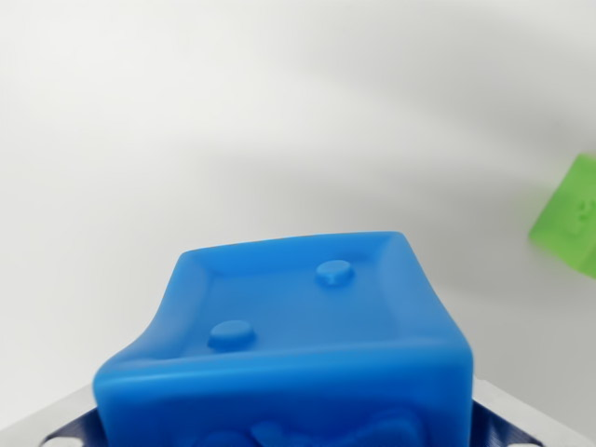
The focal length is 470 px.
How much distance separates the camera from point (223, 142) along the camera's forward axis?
268 mm

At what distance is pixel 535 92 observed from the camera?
261 mm

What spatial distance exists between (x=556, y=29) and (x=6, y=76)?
297mm

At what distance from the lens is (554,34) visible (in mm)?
252

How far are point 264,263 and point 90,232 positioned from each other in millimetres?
212

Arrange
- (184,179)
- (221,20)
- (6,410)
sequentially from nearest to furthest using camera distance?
(221,20) → (184,179) → (6,410)

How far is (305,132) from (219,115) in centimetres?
4.9

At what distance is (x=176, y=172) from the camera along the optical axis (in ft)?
0.896

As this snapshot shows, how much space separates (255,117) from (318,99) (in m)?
0.036

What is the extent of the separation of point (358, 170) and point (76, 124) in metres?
0.161

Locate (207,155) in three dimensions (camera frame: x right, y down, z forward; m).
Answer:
(-0.056, -0.040, 0.270)

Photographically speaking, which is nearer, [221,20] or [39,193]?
[221,20]

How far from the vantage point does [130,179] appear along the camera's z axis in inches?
10.79

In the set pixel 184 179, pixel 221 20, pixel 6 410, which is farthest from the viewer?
pixel 6 410

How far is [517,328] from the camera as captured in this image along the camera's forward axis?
0.300 m

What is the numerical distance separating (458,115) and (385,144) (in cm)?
4.3

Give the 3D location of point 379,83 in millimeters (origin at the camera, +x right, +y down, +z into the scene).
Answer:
(41, -78, 259)

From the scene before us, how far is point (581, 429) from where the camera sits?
321 millimetres

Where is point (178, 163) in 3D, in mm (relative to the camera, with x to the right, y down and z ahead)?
(-73, -35, 272)

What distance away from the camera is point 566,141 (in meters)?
0.268

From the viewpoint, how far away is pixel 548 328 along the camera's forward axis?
30.0 cm

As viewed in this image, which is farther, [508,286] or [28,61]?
[508,286]
